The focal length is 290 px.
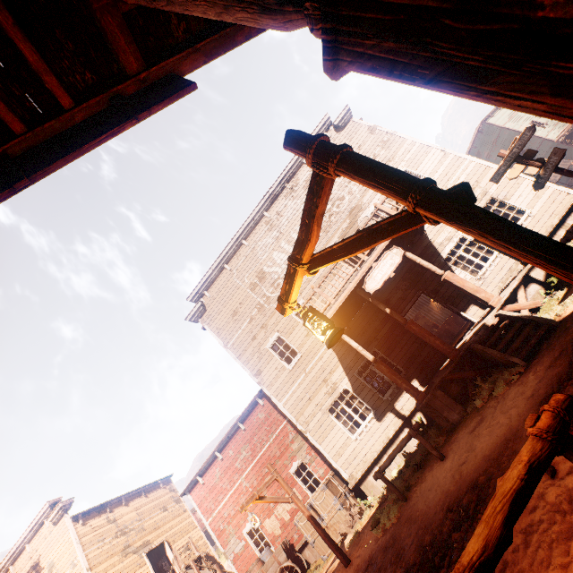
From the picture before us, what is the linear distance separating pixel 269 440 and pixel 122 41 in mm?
16849

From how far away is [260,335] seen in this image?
14.3m

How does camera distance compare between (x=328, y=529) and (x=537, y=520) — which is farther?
(x=328, y=529)

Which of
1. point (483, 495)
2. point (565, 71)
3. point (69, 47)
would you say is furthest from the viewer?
point (483, 495)

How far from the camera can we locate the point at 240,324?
14.9 m

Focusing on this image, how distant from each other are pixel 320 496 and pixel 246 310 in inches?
350

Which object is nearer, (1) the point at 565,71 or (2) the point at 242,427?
(1) the point at 565,71

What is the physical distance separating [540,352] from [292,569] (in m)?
13.2

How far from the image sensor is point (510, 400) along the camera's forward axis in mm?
5758

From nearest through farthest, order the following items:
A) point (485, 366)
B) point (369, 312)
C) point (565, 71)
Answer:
1. point (565, 71)
2. point (485, 366)
3. point (369, 312)

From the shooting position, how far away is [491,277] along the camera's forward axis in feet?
36.7

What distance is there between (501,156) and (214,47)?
361 inches

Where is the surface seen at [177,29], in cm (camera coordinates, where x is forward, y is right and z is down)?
(256, -97, -230)

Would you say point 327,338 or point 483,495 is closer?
point 327,338

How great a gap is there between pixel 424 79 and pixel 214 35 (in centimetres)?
255

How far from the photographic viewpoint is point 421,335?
29.7ft

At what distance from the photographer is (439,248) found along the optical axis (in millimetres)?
12203

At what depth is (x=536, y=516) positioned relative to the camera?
2.96 meters

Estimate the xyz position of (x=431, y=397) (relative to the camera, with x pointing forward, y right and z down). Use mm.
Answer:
(8438, 4285, 3256)

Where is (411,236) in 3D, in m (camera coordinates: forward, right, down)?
(11.71, 5.11, -2.03)

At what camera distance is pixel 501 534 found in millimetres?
1677

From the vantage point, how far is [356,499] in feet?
42.9

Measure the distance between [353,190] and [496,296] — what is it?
8428 mm
